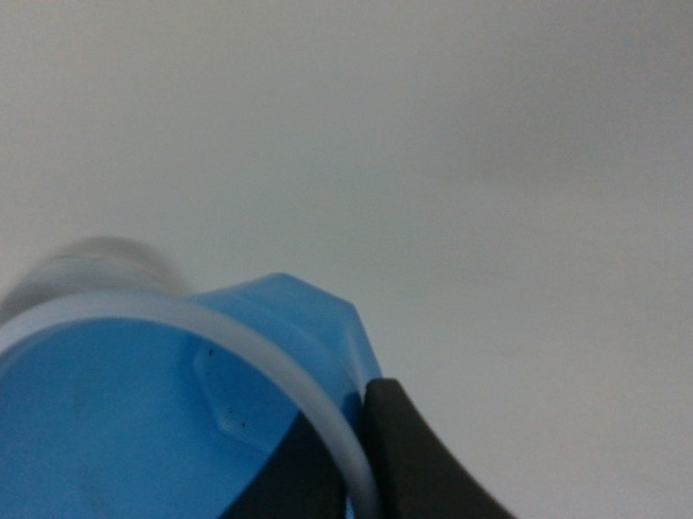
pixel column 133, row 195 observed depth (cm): 26.6
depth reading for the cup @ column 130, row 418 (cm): 15.4
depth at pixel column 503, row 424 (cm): 24.9
